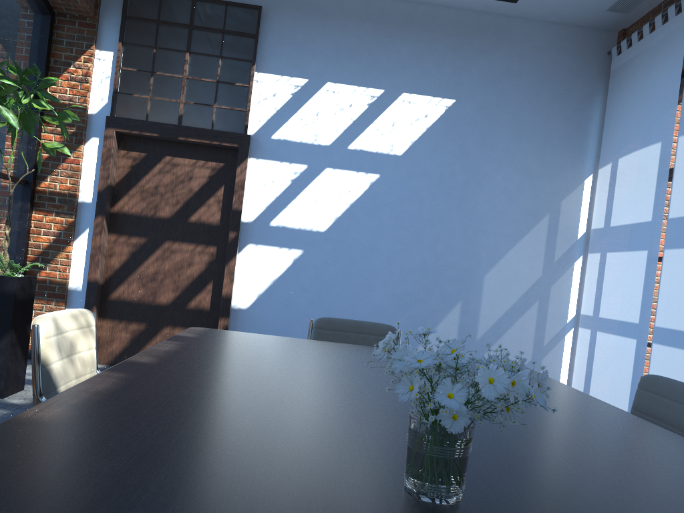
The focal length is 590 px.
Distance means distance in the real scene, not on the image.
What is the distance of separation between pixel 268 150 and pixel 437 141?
172 centimetres

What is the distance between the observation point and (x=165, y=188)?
5.91 meters

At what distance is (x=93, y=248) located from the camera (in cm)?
574

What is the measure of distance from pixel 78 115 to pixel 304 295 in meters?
2.81

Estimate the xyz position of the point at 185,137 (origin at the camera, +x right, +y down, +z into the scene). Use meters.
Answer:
(-1.53, -1.39, 5.78)

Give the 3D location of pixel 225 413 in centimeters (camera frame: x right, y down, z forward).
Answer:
(-29, 33, 148)

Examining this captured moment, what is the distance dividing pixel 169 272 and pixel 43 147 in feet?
5.35

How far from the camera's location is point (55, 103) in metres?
5.73

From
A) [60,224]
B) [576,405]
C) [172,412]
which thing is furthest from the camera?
[60,224]

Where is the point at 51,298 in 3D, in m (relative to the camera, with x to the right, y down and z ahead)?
(-2.82, 0.18, 5.76)

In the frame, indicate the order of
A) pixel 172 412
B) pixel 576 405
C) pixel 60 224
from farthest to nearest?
pixel 60 224, pixel 576 405, pixel 172 412

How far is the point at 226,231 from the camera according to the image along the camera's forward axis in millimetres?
5962

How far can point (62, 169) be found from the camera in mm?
5743

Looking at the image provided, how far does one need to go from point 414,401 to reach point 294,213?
16.4 feet

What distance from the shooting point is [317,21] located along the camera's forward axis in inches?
233

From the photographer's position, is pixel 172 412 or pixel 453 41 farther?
pixel 453 41

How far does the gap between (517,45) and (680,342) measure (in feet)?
11.1

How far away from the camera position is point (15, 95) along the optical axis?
4.46 meters

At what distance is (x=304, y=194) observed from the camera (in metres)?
5.95

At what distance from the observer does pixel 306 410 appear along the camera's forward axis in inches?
63.3

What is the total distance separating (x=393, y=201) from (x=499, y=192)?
111 cm

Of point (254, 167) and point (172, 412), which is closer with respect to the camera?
point (172, 412)

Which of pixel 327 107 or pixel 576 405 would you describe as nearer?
pixel 576 405
